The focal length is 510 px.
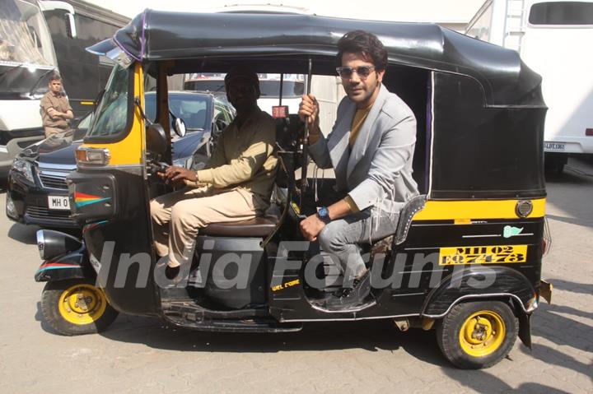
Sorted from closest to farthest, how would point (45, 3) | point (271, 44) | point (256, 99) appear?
point (271, 44) → point (256, 99) → point (45, 3)

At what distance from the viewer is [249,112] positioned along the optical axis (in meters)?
3.68

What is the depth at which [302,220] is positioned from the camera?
3.41m

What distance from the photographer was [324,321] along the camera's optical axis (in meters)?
3.26

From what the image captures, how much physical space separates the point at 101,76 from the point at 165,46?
891 centimetres

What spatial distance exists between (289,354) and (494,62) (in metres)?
2.33

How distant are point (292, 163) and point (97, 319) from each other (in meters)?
1.90

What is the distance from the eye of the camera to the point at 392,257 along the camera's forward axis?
3201 mm

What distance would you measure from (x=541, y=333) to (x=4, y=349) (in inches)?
156

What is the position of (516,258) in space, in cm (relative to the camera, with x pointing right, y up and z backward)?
(142, -40, -327)

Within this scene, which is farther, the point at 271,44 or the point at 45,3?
the point at 45,3

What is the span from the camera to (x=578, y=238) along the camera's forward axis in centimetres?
665

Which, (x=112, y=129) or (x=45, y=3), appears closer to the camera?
(x=112, y=129)

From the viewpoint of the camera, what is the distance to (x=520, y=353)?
3652mm

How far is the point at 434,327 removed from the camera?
3684 millimetres

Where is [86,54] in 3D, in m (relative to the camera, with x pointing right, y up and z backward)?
(-4.38, 2.97, -10.62)

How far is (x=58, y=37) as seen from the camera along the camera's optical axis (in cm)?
1005

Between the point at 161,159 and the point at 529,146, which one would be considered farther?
the point at 161,159

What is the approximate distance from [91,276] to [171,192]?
858 millimetres

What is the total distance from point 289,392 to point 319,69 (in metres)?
2.29

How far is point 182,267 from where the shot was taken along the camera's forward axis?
11.8 feet

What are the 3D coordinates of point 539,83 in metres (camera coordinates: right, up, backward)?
(1.52, 0.71, -3.17)

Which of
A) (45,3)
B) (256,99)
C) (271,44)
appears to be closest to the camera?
(271,44)
